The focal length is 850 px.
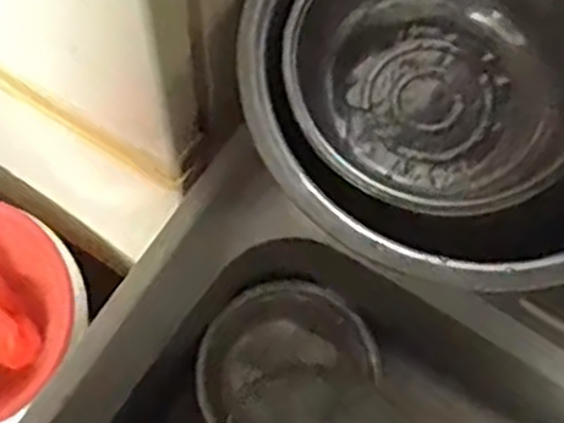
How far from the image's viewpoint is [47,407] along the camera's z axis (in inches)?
24.20

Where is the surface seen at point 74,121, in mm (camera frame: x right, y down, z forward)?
(-193, -84, 783)

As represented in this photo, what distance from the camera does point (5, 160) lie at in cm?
121.7

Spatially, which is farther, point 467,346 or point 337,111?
point 467,346

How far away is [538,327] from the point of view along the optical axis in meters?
0.663

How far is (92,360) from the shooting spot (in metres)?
0.632

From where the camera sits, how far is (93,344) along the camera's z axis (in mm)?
635

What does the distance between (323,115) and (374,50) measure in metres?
0.090

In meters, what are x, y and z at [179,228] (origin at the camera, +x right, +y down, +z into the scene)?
(-0.082, 0.013, 0.669)

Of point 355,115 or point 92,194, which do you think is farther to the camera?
point 92,194

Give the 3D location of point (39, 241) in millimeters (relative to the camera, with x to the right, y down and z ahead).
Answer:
(-338, 42, 1171)

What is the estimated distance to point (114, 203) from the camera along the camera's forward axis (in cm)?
128.6

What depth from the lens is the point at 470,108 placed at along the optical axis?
29.56 inches

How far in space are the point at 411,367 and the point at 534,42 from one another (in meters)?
0.352

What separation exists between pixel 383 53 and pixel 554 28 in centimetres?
15.0

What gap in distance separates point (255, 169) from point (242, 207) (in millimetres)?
32

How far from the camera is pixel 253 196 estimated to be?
2.228ft

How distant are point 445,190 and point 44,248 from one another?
694mm

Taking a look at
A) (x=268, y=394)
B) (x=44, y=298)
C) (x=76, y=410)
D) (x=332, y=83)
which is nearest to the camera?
(x=76, y=410)

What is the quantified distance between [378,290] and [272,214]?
218mm

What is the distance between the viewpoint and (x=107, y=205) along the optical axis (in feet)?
4.218

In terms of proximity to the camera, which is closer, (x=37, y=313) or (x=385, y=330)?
(x=385, y=330)

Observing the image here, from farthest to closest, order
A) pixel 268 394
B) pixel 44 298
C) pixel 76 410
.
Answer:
pixel 44 298 > pixel 268 394 > pixel 76 410
